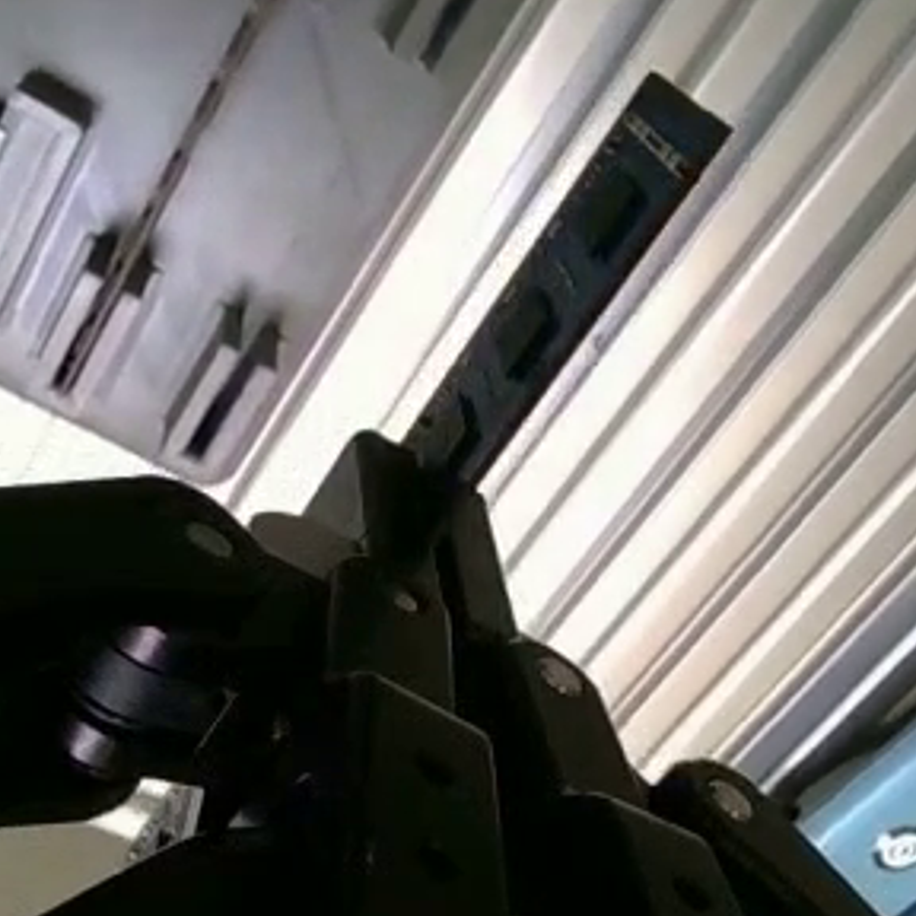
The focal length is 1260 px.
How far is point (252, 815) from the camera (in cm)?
10.4
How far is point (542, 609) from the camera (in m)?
0.37
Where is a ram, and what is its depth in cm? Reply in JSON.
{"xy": [564, 268], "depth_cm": 13.3}
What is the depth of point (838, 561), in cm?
36.4
